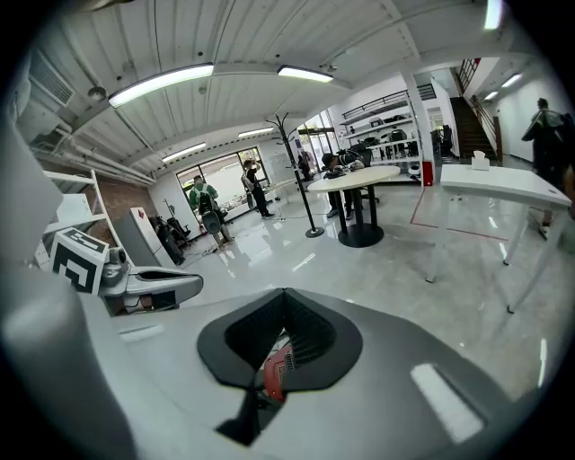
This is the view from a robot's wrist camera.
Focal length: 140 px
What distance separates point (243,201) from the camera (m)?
5.23
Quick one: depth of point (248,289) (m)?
1.30
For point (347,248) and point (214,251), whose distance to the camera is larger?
point (214,251)
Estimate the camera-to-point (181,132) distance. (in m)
2.20
